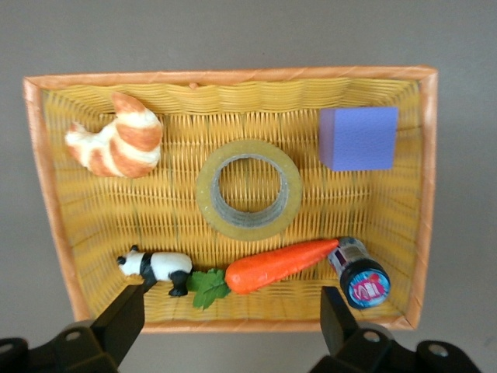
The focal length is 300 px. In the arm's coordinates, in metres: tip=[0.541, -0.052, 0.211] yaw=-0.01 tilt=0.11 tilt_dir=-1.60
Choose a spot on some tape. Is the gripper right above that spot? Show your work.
Tape: pixel (242, 225)
Going straight down, the gripper lands at: (243, 205)
Offset right in the picture ≈ 0.001 m
Offset up in the picture ≈ -0.012 m
Picture right, in the arm's axes = (cos(yaw), sin(yaw)) = (cos(-0.01), sin(-0.01)) = (1.000, -0.010)
Picture up, in the arm's axes = (-sin(yaw), cos(yaw)) = (0.010, 1.000)
Move = offset right · picture right + offset up · picture up = 0.001 · (1.000, -0.010) + (-0.012) · (0.010, 1.000) = (0.001, -0.012) m
Goal = tip + move = (0.541, -0.052) + (0.001, -0.012) = (0.542, -0.064) m
Length of the move = √(0.001² + (-0.012)²) = 0.012 m
Lined up (within 0.02 m)? 0.012 < 0.02, so yes
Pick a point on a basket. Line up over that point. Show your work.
Basket: pixel (207, 109)
Going straight down, the gripper lands at: (243, 205)
Offset right in the picture ≈ -0.037 m
Offset up in the picture ≈ 0.117 m
Picture right, in the arm's axes = (cos(yaw), sin(yaw)) = (cos(-0.01), sin(-0.01)) = (1.000, -0.010)
Picture up, in the arm's axes = (-sin(yaw), cos(yaw)) = (0.010, 1.000)
Move = offset right · picture right + offset up · picture up = -0.037 · (1.000, -0.010) + 0.117 · (0.010, 1.000) = (-0.036, 0.117) m
Goal = tip + move = (0.541, -0.052) + (-0.036, 0.117) = (0.505, 0.065) m
Length of the move = √((-0.036)² + 0.117²) = 0.122 m
Lined up already (within 0.02 m)? 0.122 ≥ 0.02, so no
